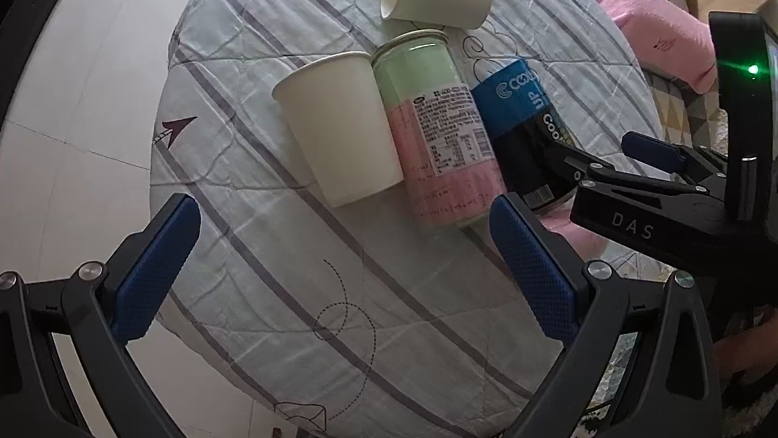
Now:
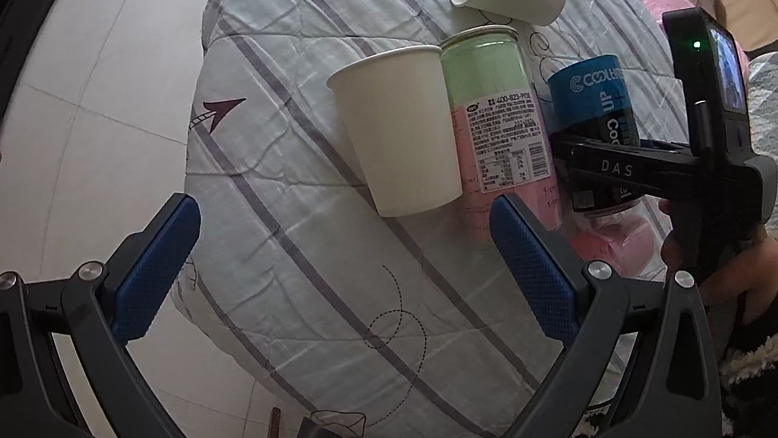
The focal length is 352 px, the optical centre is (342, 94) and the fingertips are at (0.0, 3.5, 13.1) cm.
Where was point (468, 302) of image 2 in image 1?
[414, 295]
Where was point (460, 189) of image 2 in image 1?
[400, 175]
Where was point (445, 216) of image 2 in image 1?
[383, 208]
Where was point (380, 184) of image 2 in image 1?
[326, 177]
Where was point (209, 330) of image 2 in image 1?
[176, 328]
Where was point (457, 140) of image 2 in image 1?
[397, 133]
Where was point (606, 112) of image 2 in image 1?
[539, 109]
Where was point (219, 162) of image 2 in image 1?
[176, 172]
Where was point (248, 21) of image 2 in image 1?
[198, 49]
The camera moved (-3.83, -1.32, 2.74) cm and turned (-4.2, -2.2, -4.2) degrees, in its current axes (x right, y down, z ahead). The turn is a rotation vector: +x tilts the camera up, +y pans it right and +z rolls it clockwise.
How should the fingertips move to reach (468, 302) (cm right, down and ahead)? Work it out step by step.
Same point in image 1: (414, 295)
Lens distortion: too large to triangulate
Depth ~ 20.4 cm
Right of the camera ~ 8.9 cm
Down from the camera ~ 14.6 cm
Offset = (right, down, depth) - fingertips = (8.9, 14.6, 20.4) - (0.0, 3.5, 13.1) = (8.9, 11.1, 7.3) cm
Is that point where the fingertips would close? no
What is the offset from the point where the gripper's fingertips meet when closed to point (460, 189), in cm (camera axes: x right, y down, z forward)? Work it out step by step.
Same point in image 1: (400, 175)
Lens distortion: too large to triangulate
Depth ~ 18.6 cm
Right of the camera ~ 6.7 cm
Down from the camera ~ 5.4 cm
Offset = (right, down, depth) - fingertips = (6.7, 5.4, 18.6) - (0.0, 3.5, 13.1) = (6.7, 1.9, 5.5) cm
Is that point where the fingertips would close? no
